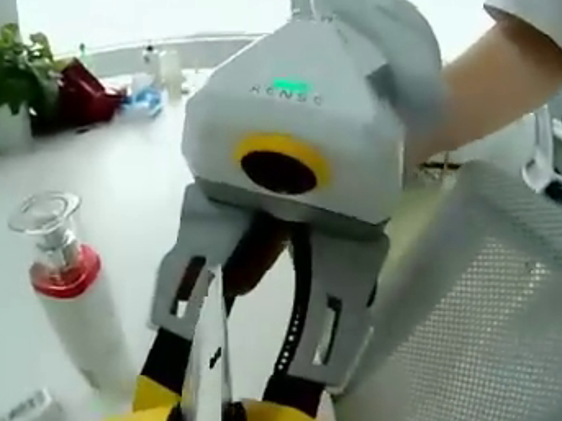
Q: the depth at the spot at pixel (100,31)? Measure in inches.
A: 72.0
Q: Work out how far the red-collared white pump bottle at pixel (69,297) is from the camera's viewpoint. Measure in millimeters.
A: 160
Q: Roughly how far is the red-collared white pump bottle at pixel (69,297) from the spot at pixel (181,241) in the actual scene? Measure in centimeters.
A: 8.3
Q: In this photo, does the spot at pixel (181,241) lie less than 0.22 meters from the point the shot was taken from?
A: Yes
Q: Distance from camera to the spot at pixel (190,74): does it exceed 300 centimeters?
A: No
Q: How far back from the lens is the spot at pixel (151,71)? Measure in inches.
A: 49.3
